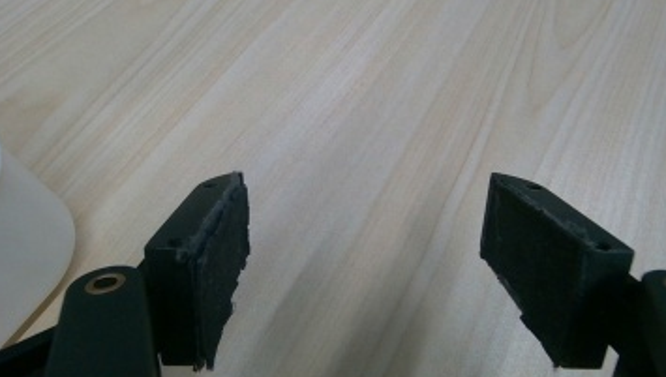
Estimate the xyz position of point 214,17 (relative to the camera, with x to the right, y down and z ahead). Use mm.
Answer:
(-55, -80, 186)

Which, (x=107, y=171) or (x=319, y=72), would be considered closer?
(x=107, y=171)

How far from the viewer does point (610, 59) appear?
0.175 metres

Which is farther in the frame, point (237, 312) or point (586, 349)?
point (237, 312)

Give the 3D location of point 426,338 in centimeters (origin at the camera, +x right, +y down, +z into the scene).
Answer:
(2.9, 4.6, 12.7)

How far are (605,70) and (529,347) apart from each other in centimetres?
12.4

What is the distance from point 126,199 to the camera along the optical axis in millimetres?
146

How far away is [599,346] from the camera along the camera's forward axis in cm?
7.0

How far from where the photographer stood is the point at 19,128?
0.160 metres

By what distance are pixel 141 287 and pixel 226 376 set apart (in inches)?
2.77

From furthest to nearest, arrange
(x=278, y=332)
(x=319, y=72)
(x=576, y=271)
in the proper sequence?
(x=319, y=72)
(x=278, y=332)
(x=576, y=271)

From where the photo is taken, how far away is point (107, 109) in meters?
0.164

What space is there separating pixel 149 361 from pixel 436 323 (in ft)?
0.319

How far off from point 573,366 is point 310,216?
90 mm

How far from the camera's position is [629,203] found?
0.146 metres

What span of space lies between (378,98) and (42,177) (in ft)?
0.433

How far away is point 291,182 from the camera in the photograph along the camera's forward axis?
0.490 feet

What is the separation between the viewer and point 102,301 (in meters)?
0.061

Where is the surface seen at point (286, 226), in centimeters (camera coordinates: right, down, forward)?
(-1.6, 1.3, 14.2)

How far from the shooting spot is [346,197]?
147 mm

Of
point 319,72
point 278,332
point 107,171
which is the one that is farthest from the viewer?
point 319,72

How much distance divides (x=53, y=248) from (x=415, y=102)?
0.136 metres

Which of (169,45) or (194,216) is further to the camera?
(169,45)
